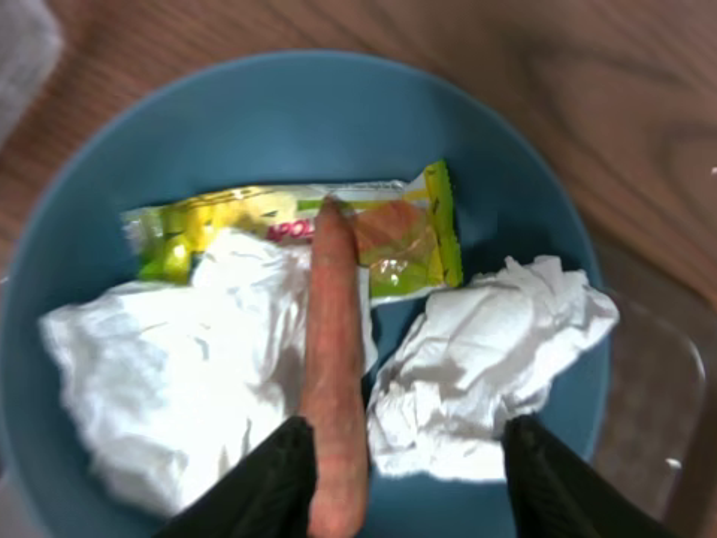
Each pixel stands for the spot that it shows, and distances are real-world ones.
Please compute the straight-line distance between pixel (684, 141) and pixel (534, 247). about 5.3 inches
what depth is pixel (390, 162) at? about 8.1 inches
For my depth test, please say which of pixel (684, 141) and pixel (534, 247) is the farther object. pixel (684, 141)
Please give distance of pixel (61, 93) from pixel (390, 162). about 5.3 inches
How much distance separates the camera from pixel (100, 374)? about 6.6 inches
